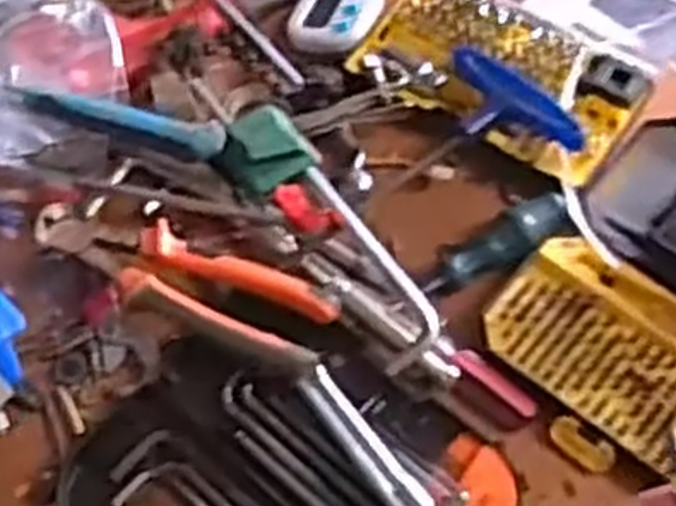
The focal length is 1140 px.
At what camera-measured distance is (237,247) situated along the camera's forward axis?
0.743 metres

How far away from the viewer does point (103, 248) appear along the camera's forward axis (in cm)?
69.8

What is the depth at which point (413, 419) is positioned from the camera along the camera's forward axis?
0.678 meters

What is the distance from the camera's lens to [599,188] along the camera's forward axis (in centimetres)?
76.5

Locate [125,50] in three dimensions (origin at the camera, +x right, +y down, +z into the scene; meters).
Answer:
(-0.150, -0.144, 0.799)

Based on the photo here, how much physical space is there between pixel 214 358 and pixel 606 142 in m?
0.295

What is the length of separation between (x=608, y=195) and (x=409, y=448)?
0.221 meters

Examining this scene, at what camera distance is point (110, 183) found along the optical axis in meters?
0.753

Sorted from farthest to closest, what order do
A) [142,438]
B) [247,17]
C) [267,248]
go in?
[247,17]
[267,248]
[142,438]

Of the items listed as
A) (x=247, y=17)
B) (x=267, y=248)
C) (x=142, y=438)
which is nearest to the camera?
(x=142, y=438)

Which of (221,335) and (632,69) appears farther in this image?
(632,69)

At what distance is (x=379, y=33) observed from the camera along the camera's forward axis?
2.686 ft

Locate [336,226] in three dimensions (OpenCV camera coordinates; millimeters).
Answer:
(-1, -17, 728)

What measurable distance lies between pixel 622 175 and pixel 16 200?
39.9 centimetres

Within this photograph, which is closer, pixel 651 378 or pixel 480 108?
pixel 651 378

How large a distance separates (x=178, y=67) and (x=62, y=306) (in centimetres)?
18.8

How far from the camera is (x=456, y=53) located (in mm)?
798

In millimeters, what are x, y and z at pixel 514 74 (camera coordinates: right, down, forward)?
(117, -120, 777)

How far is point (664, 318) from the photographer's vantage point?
0.725 m

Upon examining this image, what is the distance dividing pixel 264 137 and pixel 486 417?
222 mm

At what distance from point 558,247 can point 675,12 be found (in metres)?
0.220

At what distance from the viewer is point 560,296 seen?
0.721 m
